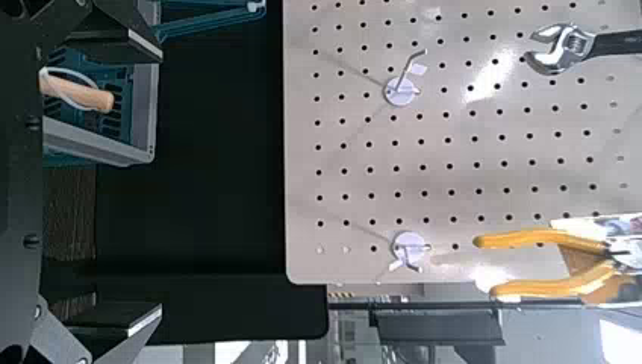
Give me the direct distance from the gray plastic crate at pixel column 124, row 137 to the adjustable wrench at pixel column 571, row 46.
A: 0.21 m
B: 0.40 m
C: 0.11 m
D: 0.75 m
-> B
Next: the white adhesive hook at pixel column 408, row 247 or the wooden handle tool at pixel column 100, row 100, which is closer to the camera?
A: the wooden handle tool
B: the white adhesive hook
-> A
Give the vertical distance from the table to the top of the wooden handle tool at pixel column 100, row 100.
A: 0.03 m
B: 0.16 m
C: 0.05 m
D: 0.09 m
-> B
